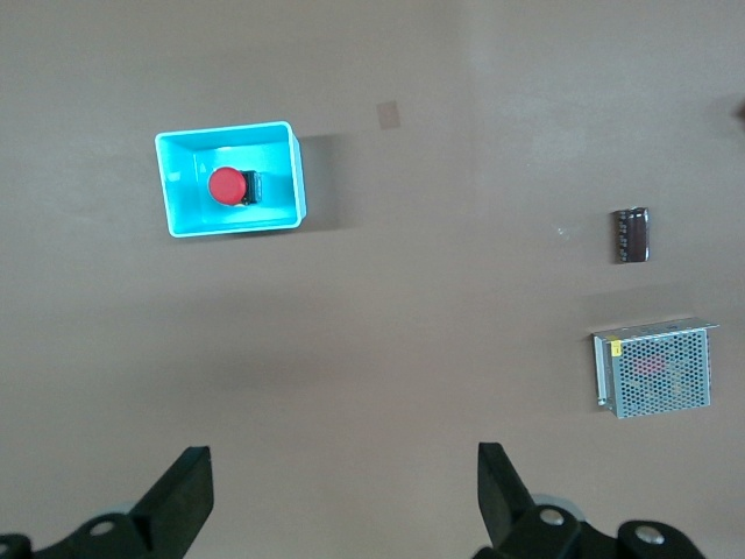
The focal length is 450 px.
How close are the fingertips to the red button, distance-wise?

14.8 inches.

